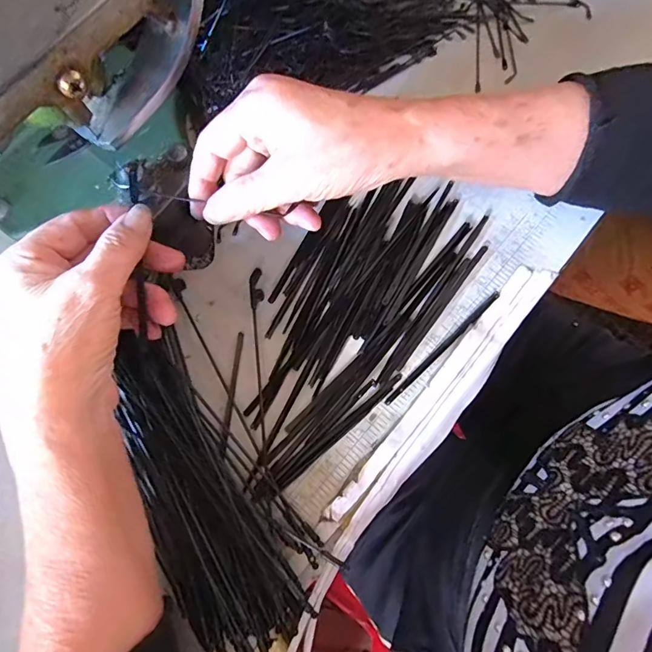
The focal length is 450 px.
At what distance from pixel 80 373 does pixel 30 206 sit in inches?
6.55

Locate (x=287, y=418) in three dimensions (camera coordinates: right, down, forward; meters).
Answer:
(-0.023, 0.056, 0.272)

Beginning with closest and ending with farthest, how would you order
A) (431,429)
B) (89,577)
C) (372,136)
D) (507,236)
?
(89,577) → (372,136) → (431,429) → (507,236)

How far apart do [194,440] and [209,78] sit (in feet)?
0.816

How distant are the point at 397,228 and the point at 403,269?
3.0cm

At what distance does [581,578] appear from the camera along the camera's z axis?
199mm

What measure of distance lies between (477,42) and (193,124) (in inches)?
8.58

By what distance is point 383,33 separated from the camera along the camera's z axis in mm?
326

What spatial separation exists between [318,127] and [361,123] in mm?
21

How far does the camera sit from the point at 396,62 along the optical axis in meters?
0.328

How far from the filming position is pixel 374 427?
0.269m

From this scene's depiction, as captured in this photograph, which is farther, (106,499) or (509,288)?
(509,288)

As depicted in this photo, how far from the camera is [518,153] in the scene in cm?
23.9

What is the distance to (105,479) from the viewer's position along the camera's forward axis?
7.75 inches

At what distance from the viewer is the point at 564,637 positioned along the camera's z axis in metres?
0.193

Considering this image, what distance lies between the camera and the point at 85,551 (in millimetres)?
183

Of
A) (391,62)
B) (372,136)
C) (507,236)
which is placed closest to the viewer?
(372,136)

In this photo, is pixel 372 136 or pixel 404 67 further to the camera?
pixel 404 67

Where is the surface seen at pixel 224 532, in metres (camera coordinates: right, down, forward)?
(-0.056, 0.114, 0.247)

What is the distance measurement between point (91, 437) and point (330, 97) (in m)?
0.191

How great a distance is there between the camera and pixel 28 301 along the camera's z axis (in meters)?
0.192

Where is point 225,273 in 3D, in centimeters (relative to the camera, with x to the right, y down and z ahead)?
(-6.7, -3.5, 29.9)

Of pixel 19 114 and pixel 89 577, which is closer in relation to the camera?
pixel 19 114
